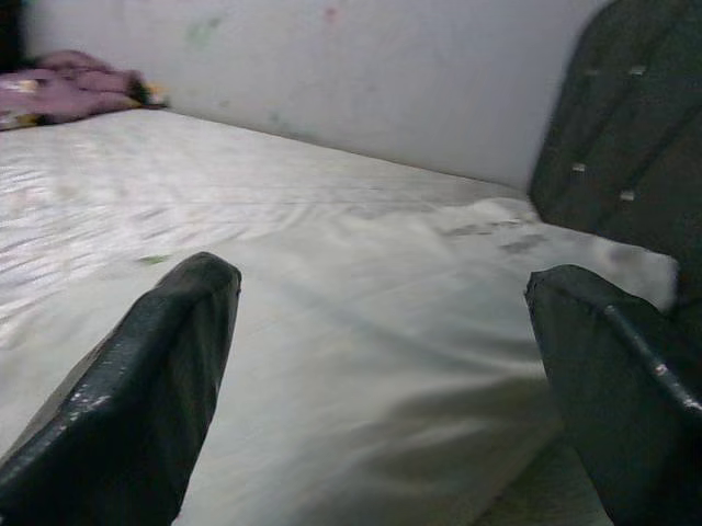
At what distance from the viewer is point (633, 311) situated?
0.239 ft

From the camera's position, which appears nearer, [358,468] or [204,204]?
[358,468]

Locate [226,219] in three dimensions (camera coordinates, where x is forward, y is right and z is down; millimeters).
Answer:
(786, -223, -63)

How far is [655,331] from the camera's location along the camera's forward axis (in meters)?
0.068

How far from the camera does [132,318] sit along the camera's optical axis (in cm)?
6.8

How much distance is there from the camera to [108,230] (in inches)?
26.46

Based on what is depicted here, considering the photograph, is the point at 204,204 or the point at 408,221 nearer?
the point at 408,221

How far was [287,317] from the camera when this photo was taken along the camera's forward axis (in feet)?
0.926

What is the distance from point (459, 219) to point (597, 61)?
748 millimetres

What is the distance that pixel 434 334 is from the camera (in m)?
0.296

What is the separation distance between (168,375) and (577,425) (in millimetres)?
72

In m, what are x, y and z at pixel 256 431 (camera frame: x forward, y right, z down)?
(0.214, -0.047, 0.085)

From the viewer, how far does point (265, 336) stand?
267 mm

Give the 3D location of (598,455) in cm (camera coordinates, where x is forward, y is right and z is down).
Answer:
(7.5, 4.1, 3.4)

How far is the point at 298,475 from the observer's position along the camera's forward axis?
7.93 inches

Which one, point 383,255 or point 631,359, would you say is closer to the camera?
point 631,359

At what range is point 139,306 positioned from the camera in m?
0.071

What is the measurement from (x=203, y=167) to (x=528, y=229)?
0.795 metres

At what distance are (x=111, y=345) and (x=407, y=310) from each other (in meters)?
0.254

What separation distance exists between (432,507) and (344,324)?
11.2 cm

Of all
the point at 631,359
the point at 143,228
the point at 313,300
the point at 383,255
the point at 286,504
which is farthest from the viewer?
the point at 143,228

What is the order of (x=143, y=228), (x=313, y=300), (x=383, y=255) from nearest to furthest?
(x=313, y=300), (x=383, y=255), (x=143, y=228)

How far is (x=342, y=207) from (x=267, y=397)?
734mm
